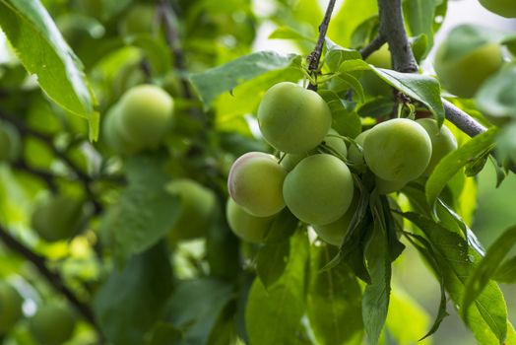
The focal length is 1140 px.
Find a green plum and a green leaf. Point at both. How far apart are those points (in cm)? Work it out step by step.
Green plum: pixel (293, 117), depth ≈ 57.7 cm
Green leaf: pixel (238, 73), depth ≈ 64.2 cm
Difference across the image ≈ 4.1 cm
Depth difference = 64.2 - 57.7 = 6.5 cm
Total distance = √(difference across the image² + depth difference²) = √(4.1² + 6.5²) = 7.7 cm
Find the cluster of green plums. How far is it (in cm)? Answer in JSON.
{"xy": [323, 165], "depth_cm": 58.9}
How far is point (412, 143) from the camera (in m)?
0.582
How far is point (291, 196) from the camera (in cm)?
59.3
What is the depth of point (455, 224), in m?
0.633
